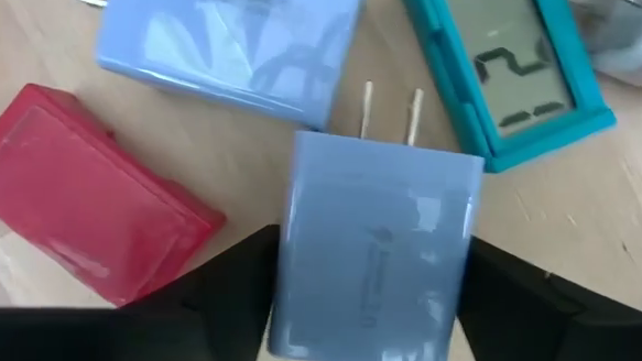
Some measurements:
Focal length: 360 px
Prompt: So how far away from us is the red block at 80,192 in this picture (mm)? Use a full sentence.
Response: The camera is separated from the red block at 80,192 by 93 mm.

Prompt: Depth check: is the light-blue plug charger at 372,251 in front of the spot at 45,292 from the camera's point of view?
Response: Yep

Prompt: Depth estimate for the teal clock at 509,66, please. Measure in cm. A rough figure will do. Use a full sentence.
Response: Measured from the camera, the teal clock at 509,66 is 9 cm away.

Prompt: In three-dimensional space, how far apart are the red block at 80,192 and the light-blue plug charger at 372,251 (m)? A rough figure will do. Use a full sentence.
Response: distance from the red block at 80,192 to the light-blue plug charger at 372,251 is roughly 0.08 m

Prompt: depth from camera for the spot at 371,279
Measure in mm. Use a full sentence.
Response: The spot at 371,279 is at a depth of 85 mm.

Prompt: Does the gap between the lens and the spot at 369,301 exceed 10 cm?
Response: Nope

